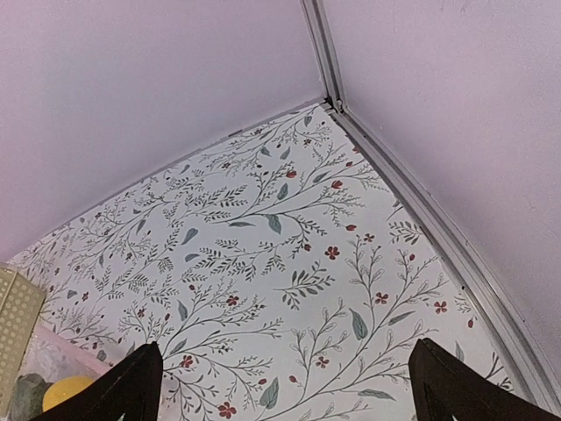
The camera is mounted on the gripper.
> In this picture, the yellow fruit near (68, 386) is left of the gripper or right?
left
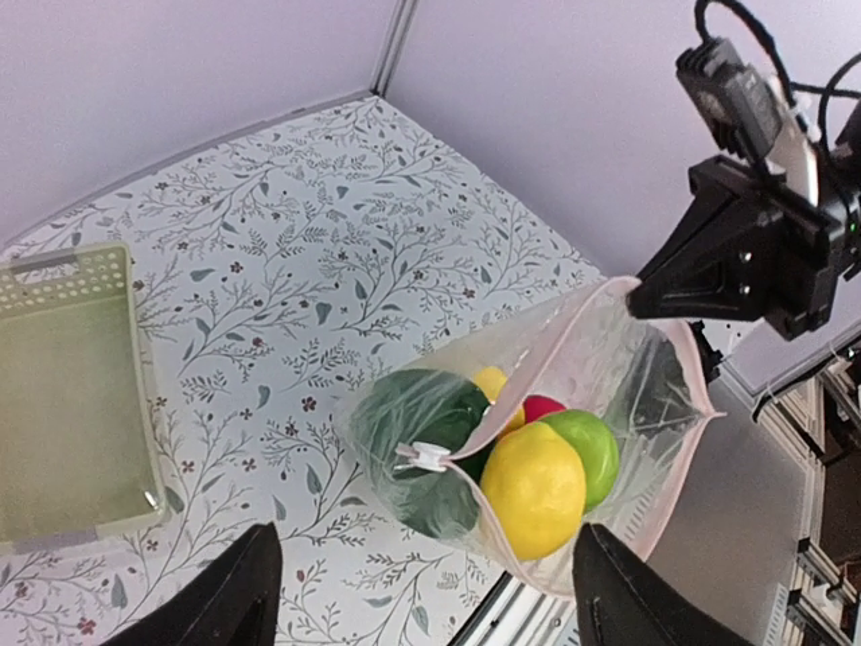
> In this picture, the yellow fruit near (533, 478) is left of the gripper or right?
right
